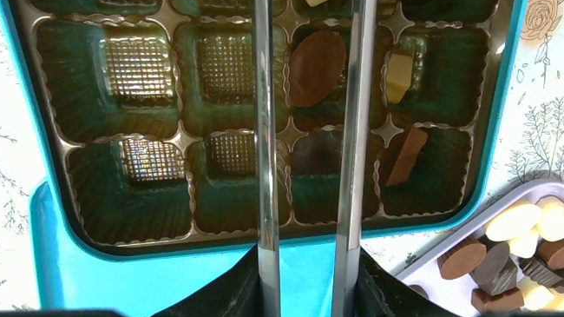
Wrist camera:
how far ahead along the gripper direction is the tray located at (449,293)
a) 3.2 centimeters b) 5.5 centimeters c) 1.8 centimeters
b) 5.5 centimeters

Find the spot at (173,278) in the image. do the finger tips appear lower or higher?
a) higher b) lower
a) higher

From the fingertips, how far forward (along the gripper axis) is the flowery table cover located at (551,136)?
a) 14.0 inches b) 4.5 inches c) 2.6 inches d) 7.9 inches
b) 4.5 inches

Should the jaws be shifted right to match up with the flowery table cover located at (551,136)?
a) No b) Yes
b) Yes

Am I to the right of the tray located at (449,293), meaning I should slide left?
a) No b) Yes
a) No

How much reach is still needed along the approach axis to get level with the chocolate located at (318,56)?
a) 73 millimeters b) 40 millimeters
a) 73 millimeters

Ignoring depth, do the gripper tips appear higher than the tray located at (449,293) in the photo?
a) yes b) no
a) yes

